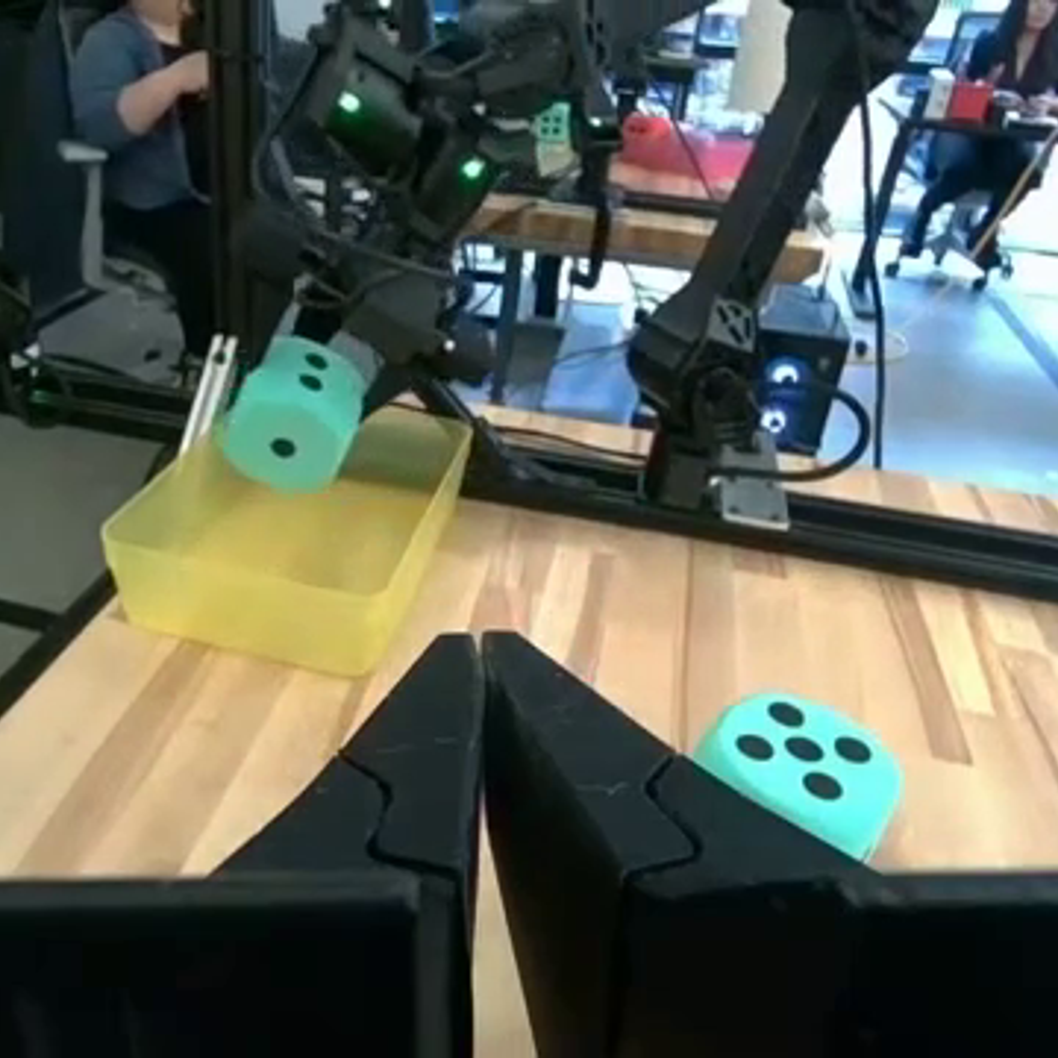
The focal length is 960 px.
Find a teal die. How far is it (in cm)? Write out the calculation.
Position in the image: (292, 418)
Opposite edges: (239, 388), (350, 444)
Span in the image = sqrt((350 - 239)**2 + (444 - 388)**2) = 124 px
True span ~ 8.0 cm
Distance from the camera = focal length * true span / span in the image = 960 * 8.0 / 124 = 61.9 cm
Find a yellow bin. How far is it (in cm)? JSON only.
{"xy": [289, 545], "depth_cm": 70.8}
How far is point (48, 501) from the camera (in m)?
2.50
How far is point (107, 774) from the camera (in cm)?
50.4
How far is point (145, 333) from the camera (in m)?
3.54
